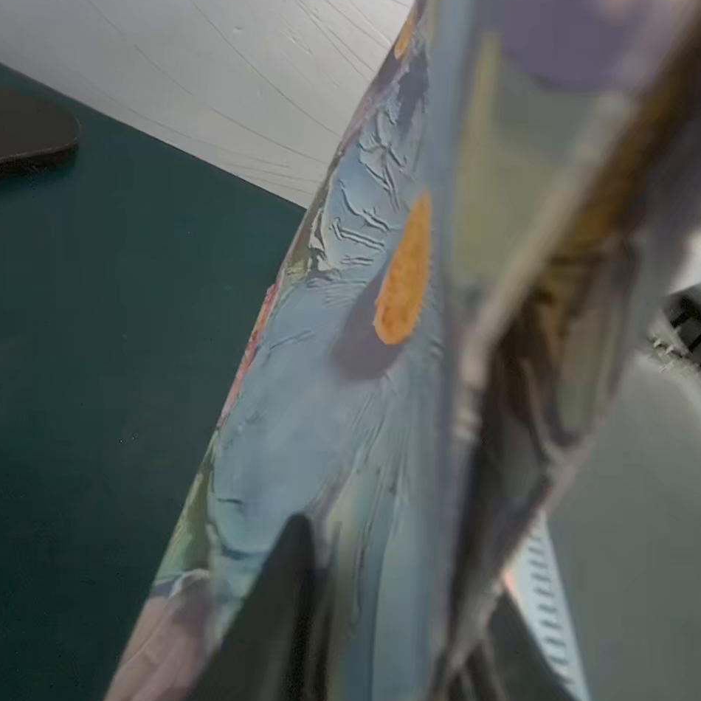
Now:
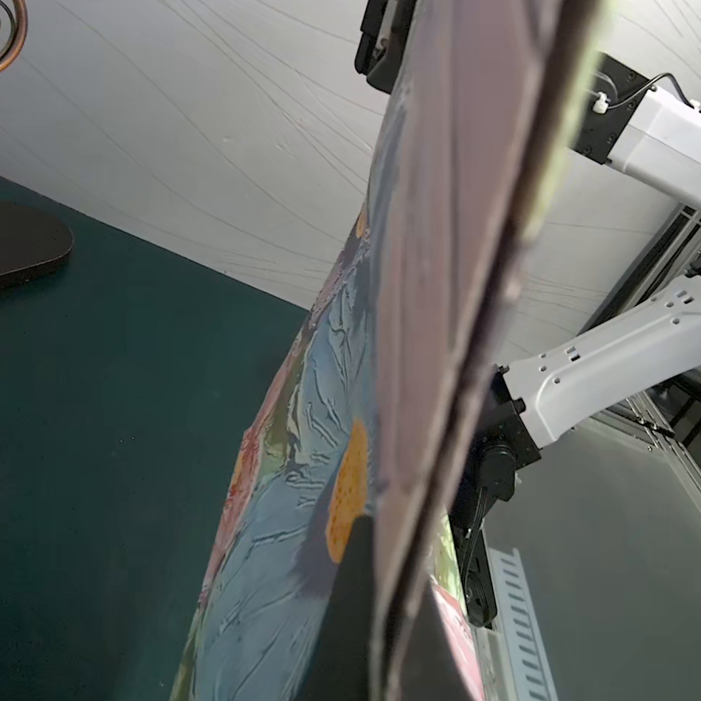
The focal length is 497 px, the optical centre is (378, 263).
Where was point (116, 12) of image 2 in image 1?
out of view
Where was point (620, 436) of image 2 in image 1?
[637, 353]
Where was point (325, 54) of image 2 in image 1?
out of view
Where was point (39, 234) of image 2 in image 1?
[44, 122]
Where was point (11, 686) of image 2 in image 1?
[30, 534]
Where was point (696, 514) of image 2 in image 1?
out of view
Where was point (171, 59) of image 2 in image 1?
out of view
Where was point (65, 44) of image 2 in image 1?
out of view
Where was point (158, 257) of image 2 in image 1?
[167, 154]
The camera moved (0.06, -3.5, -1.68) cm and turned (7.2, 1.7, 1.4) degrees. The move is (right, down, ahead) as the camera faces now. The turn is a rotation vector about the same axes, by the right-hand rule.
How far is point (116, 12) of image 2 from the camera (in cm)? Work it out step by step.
Match in image 1: out of view, so can't triangulate
Estimated depth ≈ 61.2 cm
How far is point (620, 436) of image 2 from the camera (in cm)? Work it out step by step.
Match in image 1: (637, 353)
Lens distortion: small, but non-square pixels can throw off triangulation
Estimated depth ≈ 83.8 cm
